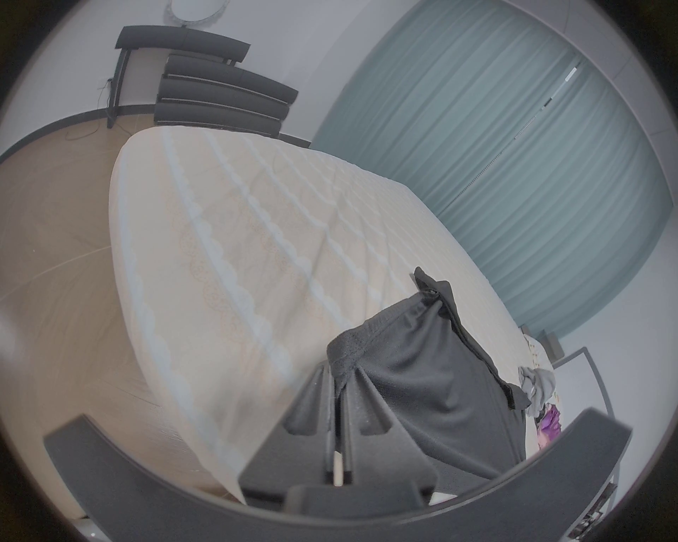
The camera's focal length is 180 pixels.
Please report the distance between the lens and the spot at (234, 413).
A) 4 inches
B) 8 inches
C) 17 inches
A
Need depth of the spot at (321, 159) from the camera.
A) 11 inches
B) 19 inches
B
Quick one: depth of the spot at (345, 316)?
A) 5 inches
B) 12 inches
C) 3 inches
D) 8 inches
D
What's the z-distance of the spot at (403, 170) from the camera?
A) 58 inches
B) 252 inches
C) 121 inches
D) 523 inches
A
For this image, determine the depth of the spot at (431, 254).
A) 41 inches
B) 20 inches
B
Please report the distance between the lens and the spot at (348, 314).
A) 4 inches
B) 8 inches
B
